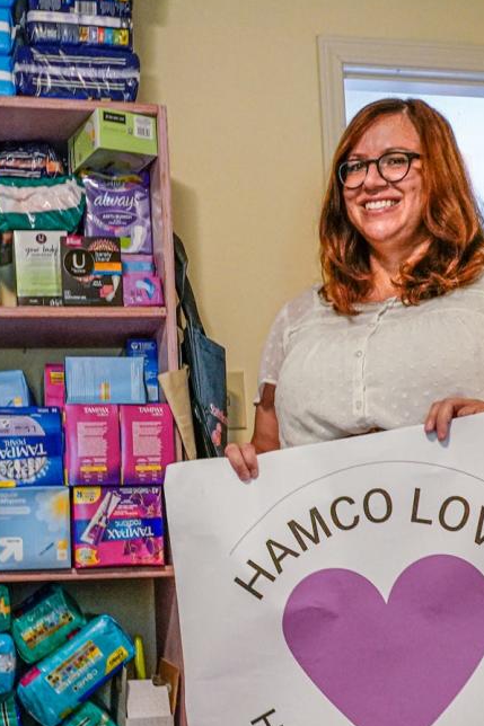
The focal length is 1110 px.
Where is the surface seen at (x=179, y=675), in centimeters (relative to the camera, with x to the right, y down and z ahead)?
(-12, 61, 213)

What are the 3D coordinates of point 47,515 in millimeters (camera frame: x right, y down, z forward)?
(-385, 303, 2181)

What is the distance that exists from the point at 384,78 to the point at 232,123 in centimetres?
43

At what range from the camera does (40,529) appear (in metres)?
2.17

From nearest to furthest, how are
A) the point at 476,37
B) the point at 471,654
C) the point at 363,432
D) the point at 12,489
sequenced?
the point at 471,654, the point at 363,432, the point at 12,489, the point at 476,37

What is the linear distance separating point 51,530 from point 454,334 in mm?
986

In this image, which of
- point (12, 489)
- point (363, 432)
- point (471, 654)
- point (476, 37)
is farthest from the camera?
point (476, 37)

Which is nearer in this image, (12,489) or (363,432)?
(363,432)

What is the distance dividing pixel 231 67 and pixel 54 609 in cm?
139

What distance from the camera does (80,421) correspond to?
88.2 inches

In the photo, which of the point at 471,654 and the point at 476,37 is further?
the point at 476,37

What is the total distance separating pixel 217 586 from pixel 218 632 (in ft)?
0.18

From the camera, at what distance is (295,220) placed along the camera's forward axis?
2756mm

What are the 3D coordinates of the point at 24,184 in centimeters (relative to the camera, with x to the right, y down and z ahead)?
(-45, -36, 236)

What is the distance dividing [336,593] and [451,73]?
1.96 meters

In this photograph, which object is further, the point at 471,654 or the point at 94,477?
the point at 94,477

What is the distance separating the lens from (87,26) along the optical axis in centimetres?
244

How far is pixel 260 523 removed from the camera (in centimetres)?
131

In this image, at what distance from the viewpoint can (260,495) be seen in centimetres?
133

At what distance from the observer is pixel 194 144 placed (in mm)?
2744

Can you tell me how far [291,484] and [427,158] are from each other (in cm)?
62

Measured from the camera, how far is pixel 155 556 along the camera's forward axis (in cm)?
221

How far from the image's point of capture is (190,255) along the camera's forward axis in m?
2.67
